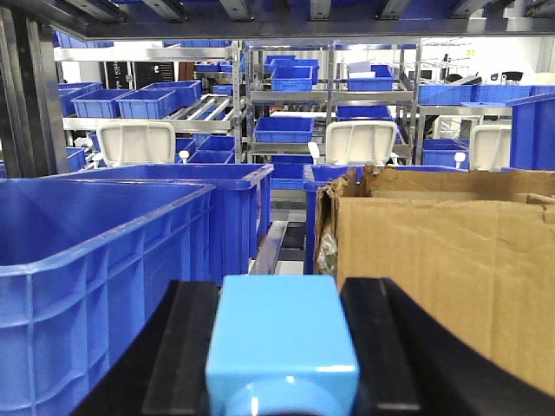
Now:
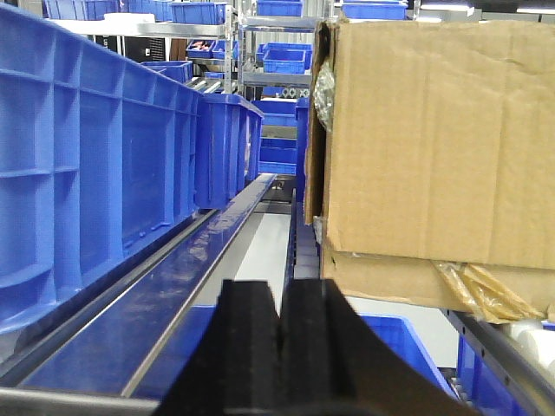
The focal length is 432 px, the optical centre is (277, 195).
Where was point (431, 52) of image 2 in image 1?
[425, 228]
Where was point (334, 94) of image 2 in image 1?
[336, 259]
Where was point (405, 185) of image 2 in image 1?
hidden
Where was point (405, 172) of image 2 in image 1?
hidden
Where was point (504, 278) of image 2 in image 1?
out of view
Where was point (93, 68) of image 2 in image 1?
[117, 249]
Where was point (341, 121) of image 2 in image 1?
hidden
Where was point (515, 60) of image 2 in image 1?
[503, 238]
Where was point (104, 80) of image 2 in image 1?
[126, 249]
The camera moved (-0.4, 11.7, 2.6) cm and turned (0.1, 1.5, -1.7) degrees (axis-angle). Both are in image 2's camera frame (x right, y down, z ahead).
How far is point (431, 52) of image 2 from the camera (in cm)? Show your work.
Same point in image 1: (425, 228)
Lens distortion: small
Without the rotation = (425, 228) rotated by (-0.1, -1.5, 1.7) degrees = (411, 233)
Parallax in y = 233 - 52 = 181 px
Pixels from centre = 233 - 195 = 38 px
Depth = (focal length * move down - pixels from centre * move ahead) / parallax = (432 * 11.7 - 38 * 2.6) / 181 = (5054.4 - 98.8) / 181 = 4955.6 / 181 = 27.4 cm
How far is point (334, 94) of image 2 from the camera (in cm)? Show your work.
Same point in image 1: (336, 259)
Lens distortion: small
Without the rotation = (336, 259) rotated by (-0.1, -1.5, 1.7) degrees = (323, 261)
Parallax in y = 261 - 94 = 167 px
Pixels from centre = 261 - 195 = 66 px
Depth = (focal length * move down - pixels from centre * move ahead) / parallax = (432 * 11.7 - 66 * 2.6) / 167 = (5054.4 - 171.6) / 167 = 4882.8 / 167 = 29.2 cm
